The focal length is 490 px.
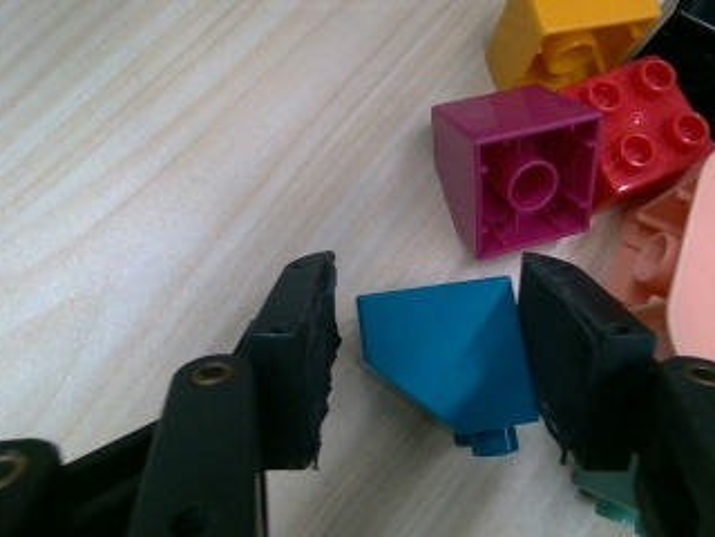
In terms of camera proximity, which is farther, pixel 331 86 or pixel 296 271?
pixel 331 86

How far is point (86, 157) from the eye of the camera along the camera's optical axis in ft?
0.445

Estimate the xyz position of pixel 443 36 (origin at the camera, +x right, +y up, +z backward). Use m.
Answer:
(0.026, 0.071, -0.147)

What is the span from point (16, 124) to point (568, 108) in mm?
145

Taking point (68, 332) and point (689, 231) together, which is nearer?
point (689, 231)

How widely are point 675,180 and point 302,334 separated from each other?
108 millimetres

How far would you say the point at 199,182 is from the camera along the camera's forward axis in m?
0.134

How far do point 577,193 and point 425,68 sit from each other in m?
0.059

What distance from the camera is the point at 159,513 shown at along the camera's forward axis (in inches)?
1.94

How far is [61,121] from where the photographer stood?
13.8 centimetres

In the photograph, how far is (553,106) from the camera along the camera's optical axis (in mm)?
113

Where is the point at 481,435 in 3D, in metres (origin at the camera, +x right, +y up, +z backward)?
(0.024, -0.032, -0.091)

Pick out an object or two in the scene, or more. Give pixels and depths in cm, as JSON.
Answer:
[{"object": "blue brick", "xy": [447, 347], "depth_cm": 9.3}]

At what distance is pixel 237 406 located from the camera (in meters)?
0.064

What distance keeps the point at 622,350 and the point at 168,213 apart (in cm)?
11.3

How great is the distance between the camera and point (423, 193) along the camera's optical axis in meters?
0.135

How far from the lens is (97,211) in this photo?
0.433ft
